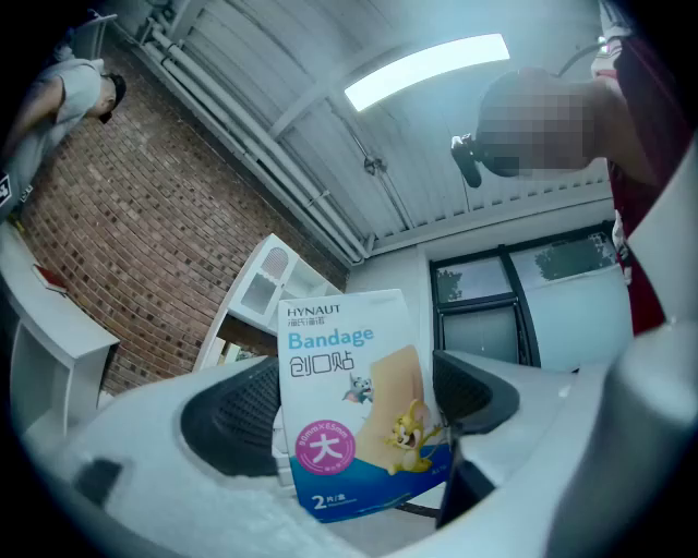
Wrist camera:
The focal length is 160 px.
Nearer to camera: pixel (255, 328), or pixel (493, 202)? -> Pixel (255, 328)
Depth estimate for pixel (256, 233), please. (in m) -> 1.40 metres
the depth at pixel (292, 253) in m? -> 1.34 metres
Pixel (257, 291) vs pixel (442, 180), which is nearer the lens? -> Pixel (257, 291)
